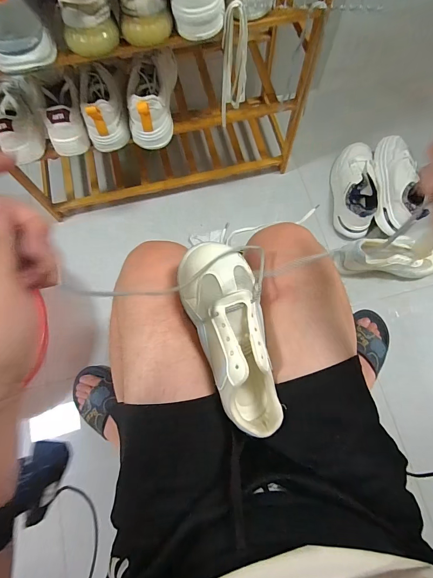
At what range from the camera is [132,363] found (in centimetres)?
41.5

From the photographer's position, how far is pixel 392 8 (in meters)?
1.447

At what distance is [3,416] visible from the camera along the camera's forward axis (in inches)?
8.66

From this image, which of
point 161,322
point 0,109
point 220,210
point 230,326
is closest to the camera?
point 230,326

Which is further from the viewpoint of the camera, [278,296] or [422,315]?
[422,315]

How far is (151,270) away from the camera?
1.421ft

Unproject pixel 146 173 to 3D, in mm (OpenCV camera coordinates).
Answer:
(-229, -381, 1051)

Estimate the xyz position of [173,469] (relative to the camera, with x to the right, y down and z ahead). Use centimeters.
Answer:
(-5.3, 22.2, 38.7)

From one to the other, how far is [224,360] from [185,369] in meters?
0.060

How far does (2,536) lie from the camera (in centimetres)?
25.1

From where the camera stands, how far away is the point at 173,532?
353mm

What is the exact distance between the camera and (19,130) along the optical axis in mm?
654

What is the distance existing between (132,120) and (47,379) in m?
0.647

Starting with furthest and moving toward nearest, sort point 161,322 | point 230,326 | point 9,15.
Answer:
point 9,15, point 161,322, point 230,326

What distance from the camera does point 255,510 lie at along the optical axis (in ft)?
1.170

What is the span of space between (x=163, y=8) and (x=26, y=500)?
0.660 m

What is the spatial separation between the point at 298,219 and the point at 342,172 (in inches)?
7.28

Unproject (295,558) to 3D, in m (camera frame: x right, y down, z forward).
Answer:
(0.076, 0.259, 0.299)

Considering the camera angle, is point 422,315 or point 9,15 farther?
point 422,315

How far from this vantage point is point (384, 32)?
1511mm

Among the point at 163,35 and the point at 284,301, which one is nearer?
the point at 284,301

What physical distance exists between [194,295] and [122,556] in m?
0.325

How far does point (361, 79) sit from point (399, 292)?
53.39 inches
